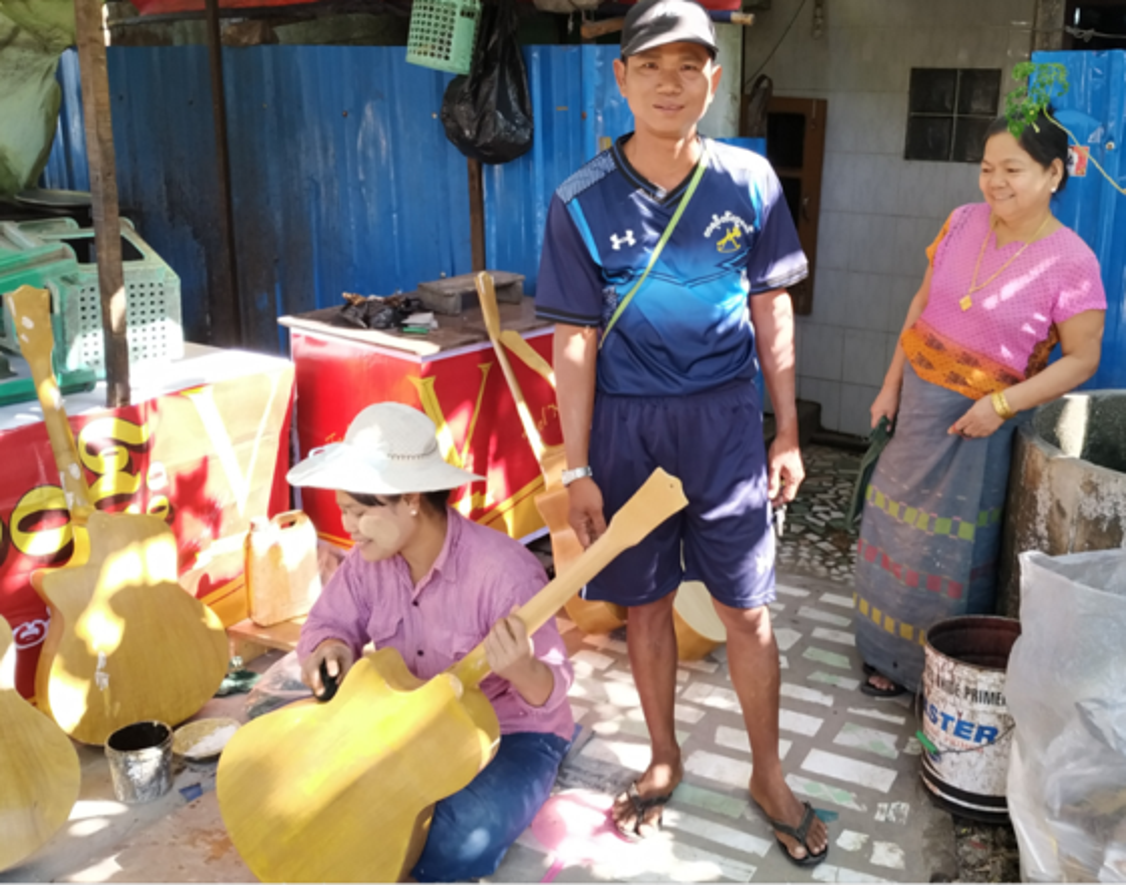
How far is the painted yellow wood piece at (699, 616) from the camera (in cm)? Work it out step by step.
Endpoints: (693, 581), (702, 658)
Actual span: about 28.2 cm
Apparent span = sqrt((702 - 693)^2 + (658 - 581)^2) = 78 px
Focal length: about 1120 px
Depth = focal length * actual span / apparent span = 1120 * 28.2 / 78 = 404.9 cm
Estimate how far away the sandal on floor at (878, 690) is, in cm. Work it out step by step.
Endpoints: (864, 672), (906, 693)
Actual span: about 16.0 cm
Apparent span = sqrt((906 - 864)^2 + (693 - 672)^2) = 47 px
Depth = focal length * actual span / apparent span = 1120 * 16.0 / 47 = 381.3 cm
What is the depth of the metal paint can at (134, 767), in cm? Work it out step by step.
Endpoints: (138, 721), (138, 804)
Actual span: about 24.3 cm
Apparent span = 804 - 721 = 83 px
Depth = focal length * actual span / apparent span = 1120 * 24.3 / 83 = 327.9 cm
